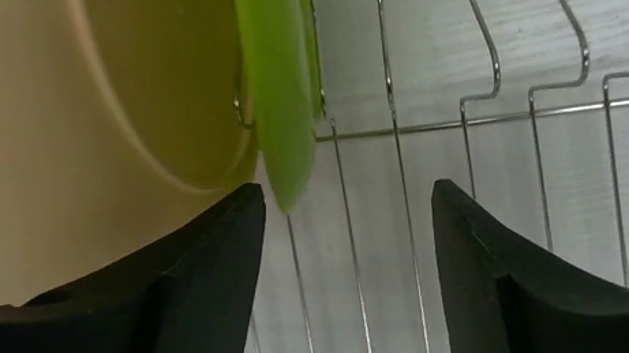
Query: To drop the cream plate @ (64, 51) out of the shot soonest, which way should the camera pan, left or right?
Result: right
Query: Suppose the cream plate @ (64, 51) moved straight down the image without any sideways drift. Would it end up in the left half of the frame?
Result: yes
